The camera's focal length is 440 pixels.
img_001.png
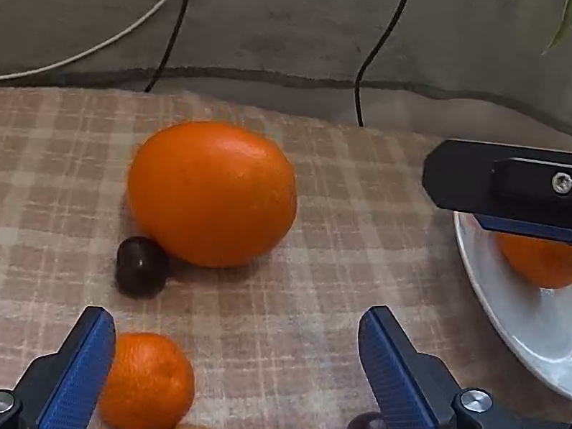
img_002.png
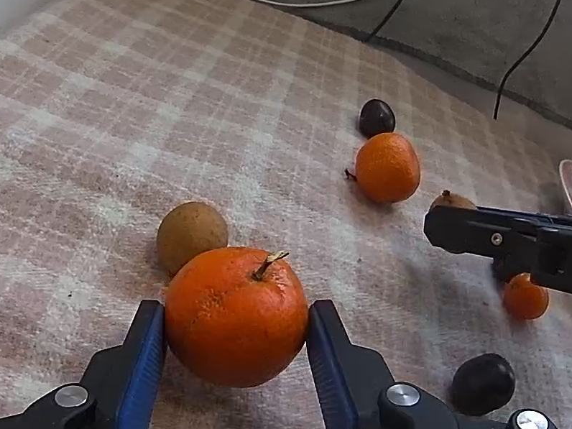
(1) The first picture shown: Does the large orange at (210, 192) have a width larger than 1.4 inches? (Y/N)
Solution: Y
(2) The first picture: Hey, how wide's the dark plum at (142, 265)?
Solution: It's about 0.9 inches across.
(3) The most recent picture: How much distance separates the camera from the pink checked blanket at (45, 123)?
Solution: 7.3 inches from the camera.
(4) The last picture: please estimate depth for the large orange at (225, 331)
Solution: 4.1 inches or so.
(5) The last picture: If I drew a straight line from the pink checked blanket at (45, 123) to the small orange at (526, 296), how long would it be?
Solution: Estimated: 10.0 inches.
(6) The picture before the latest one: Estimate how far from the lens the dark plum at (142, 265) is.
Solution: It's 7.2 inches away.
